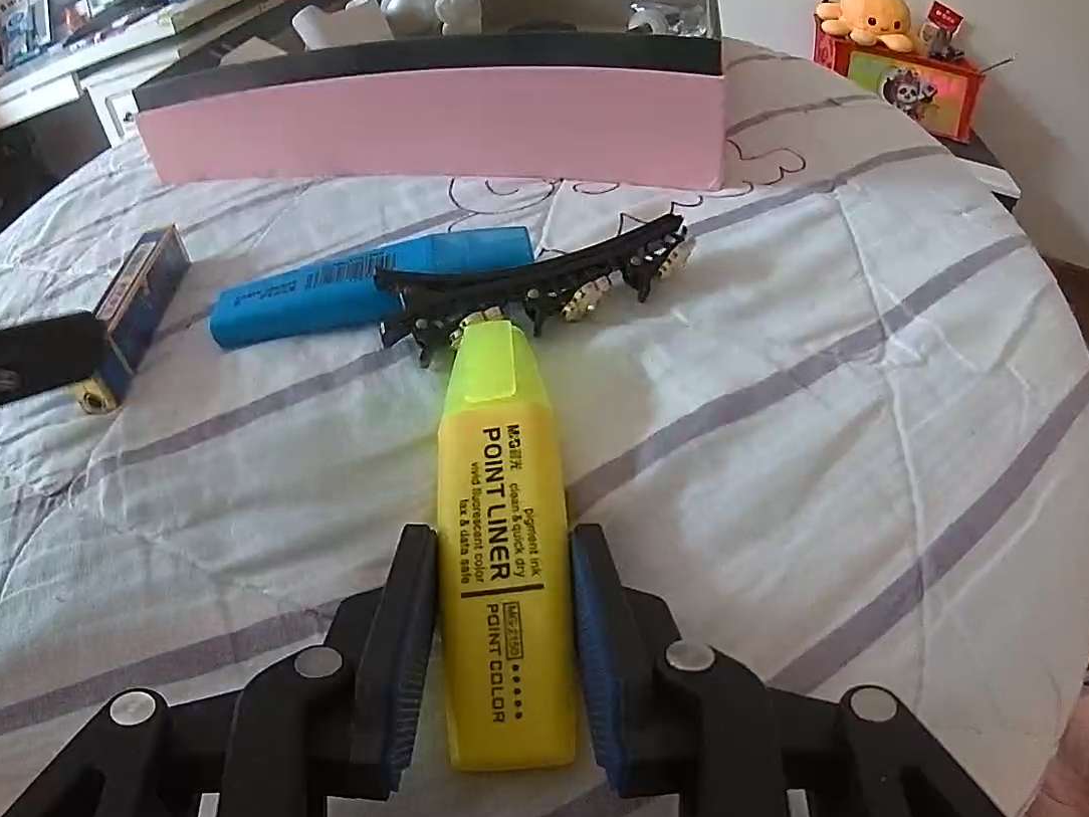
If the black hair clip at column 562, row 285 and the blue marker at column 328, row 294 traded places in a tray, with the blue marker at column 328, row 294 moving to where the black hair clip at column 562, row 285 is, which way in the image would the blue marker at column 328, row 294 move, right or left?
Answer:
Right.
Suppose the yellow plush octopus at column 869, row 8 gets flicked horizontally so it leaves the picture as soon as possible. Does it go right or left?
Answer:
Right.
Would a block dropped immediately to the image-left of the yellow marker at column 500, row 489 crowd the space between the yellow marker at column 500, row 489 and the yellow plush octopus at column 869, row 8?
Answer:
No.
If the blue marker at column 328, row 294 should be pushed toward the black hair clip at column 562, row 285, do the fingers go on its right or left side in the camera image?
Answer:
Left.
